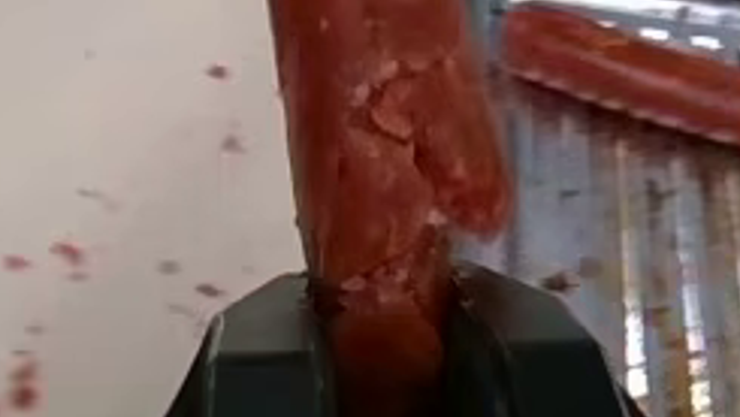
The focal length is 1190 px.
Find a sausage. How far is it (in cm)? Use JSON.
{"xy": [563, 52], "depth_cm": 25.8}
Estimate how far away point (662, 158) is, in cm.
26.2
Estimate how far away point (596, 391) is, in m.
0.075
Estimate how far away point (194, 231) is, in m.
0.244
